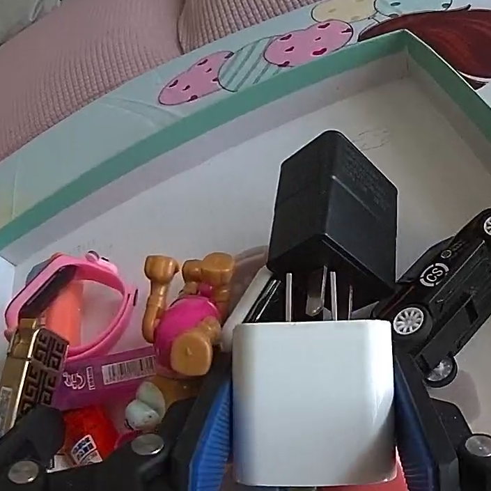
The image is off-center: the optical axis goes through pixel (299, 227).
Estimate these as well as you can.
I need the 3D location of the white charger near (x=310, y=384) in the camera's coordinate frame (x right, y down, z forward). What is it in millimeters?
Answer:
(0, 32, 100)
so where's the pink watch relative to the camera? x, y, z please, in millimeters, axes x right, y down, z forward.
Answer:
(-117, 9, 176)
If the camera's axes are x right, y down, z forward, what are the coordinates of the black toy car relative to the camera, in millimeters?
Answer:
(42, 13, 126)
